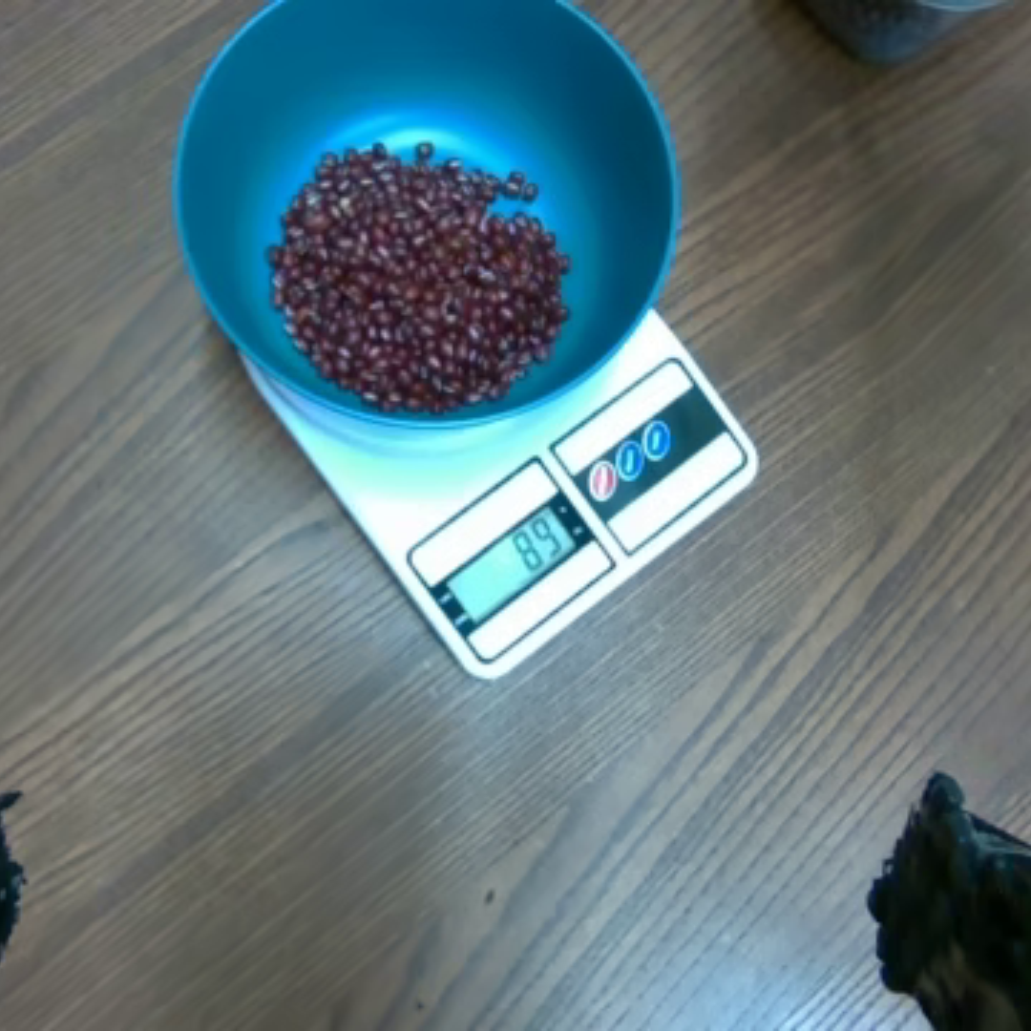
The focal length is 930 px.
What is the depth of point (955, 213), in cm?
43.2
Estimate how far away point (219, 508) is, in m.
0.387
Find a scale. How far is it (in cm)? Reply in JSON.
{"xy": [516, 511], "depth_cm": 37.5}
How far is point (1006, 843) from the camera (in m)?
0.082
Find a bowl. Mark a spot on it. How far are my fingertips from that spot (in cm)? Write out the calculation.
Where the fingertips would meet: pixel (458, 846), depth ~ 9.5 cm
Bowl: pixel (494, 75), depth ~ 35.7 cm
Ahead = object depth - fingertip depth = 35.7 - 9.5 = 26.2 cm
Right of the fingertips ~ 1.1 cm
Down from the fingertips ~ -20.4 cm
Distance = sqrt(ahead**2 + right**2 + down**2) = sqrt(26.2**2 + 1.1**2 + (-20.4)**2) = 33.2 cm
